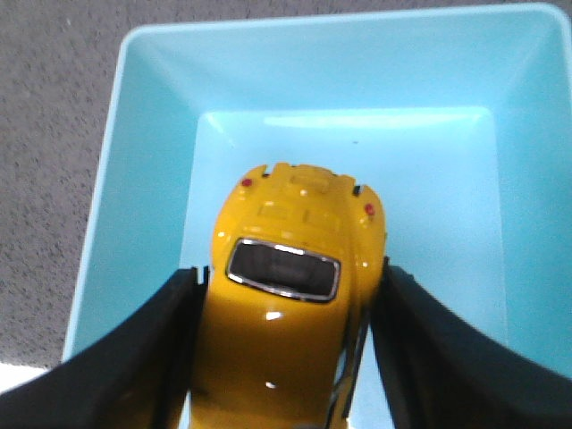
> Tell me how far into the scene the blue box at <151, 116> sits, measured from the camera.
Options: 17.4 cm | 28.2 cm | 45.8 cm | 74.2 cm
28.2 cm
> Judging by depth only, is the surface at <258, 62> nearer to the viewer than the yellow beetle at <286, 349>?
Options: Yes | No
No
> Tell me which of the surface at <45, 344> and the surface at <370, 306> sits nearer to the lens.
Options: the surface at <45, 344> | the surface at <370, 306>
the surface at <370, 306>
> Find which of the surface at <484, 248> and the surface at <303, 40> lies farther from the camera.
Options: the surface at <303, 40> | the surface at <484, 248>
the surface at <484, 248>
